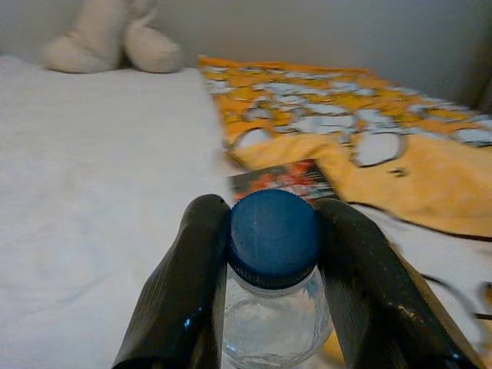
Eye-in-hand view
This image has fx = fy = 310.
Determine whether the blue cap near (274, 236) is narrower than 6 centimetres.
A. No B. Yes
B. Yes
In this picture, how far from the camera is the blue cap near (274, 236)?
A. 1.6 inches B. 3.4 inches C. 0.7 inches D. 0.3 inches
B. 3.4 inches
